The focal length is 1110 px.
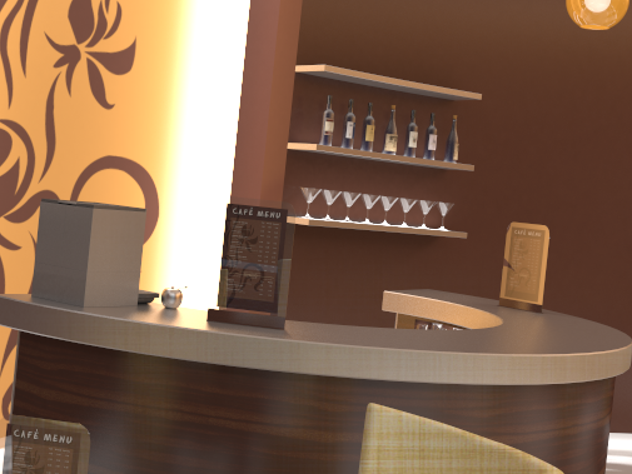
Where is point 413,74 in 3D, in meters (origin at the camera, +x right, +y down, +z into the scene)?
(0.61, -1.02, 6.94)

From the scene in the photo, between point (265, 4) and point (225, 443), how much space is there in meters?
4.69

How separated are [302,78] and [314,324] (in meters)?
2.83

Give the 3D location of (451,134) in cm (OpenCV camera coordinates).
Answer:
(84, -64, 698)

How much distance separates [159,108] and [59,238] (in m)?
2.99

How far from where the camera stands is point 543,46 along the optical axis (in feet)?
24.5

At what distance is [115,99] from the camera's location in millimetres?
6343

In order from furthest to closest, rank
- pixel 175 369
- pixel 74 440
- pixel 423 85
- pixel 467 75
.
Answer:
pixel 467 75 → pixel 423 85 → pixel 175 369 → pixel 74 440

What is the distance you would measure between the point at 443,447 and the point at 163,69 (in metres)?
4.24

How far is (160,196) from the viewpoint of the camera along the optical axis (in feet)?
21.9

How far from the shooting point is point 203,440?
3456 millimetres

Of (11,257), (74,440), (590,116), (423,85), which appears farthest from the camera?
(590,116)

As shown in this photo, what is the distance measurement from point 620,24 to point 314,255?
2.84 meters

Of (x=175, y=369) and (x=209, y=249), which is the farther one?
(x=209, y=249)

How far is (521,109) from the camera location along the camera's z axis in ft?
24.3

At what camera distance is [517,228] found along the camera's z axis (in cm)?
542

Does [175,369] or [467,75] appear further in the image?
[467,75]

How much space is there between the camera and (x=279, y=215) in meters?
3.62

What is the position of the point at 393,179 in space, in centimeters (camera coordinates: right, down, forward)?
(48, -36, 692)

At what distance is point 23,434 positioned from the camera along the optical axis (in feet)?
7.70

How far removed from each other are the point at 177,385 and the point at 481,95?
399 centimetres

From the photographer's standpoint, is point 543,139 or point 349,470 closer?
point 349,470

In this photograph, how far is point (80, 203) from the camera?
3681mm
